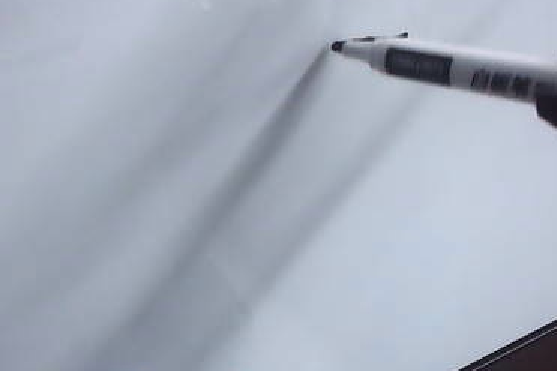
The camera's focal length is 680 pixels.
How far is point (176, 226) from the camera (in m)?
0.306
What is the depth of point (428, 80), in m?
0.254
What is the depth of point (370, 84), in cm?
31.6
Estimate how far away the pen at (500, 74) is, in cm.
23.2
